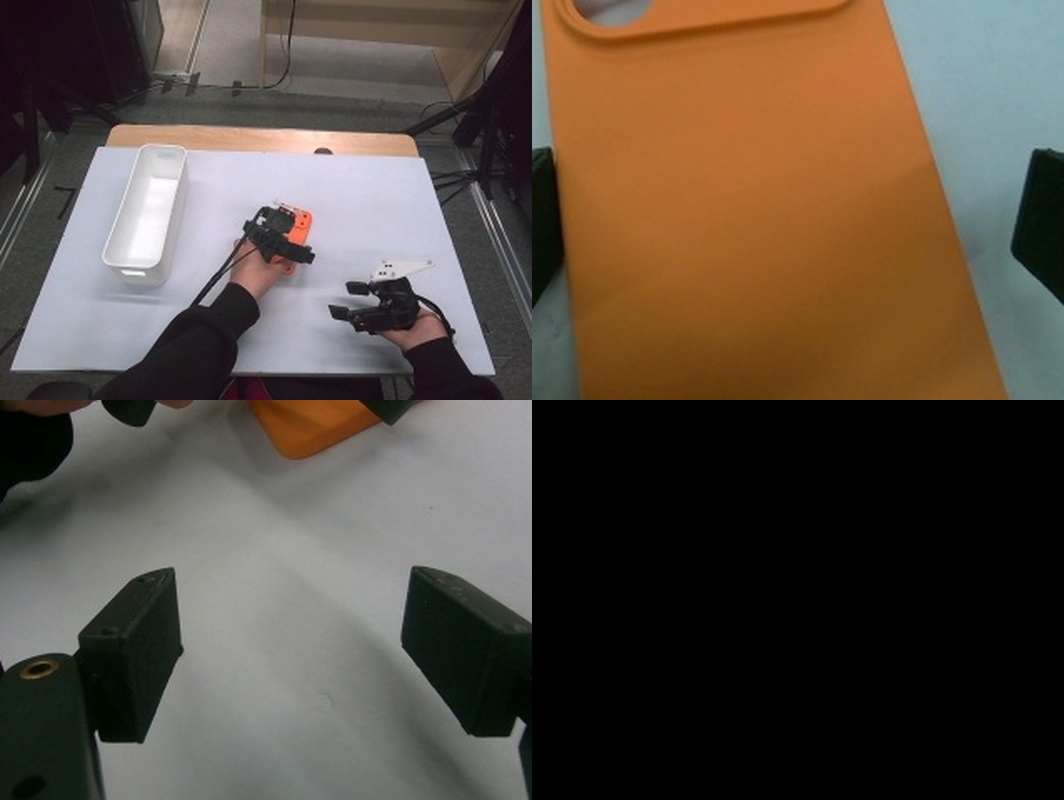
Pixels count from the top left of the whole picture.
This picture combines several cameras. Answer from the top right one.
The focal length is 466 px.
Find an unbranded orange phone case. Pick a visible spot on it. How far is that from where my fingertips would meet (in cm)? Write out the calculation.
Where the fingertips would meet: pixel (779, 185), depth ≈ 11.2 cm
Unbranded orange phone case: pixel (756, 224), depth ≈ 8.9 cm
Ahead = object depth − fingertip depth = 8.9 − 11.2 = -2.3 cm
Right of the fingertips ≈ -0.7 cm
Down from the fingertips ≈ 0.6 cm
Distance = √(ahead² + right² + down²) = √((-2.3)² + (-0.7)² + 0.6²) = 2.5 cm
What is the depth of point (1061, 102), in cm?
11.3
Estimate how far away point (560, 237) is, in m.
0.083
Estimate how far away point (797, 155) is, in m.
0.093
